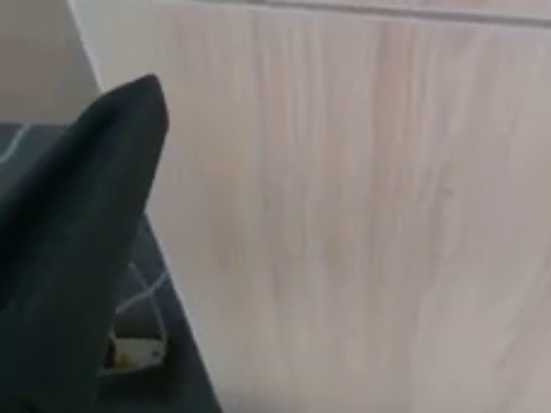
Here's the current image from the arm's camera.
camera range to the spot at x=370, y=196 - 61.6 centimeters
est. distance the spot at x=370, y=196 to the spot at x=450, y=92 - 15.0 centimeters
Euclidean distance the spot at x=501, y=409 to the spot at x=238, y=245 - 52.5 centimeters
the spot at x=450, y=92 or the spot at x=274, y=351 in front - the spot at x=450, y=92
